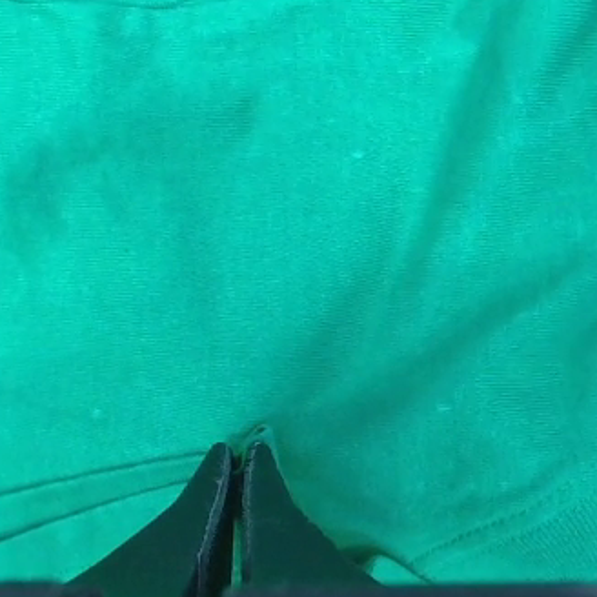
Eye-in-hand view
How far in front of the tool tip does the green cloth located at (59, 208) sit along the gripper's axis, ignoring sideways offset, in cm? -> Moving straight along its axis, the tool tip reaches the level of the green cloth located at (59, 208) after 5.8 cm.
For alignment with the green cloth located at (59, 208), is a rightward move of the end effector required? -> No.
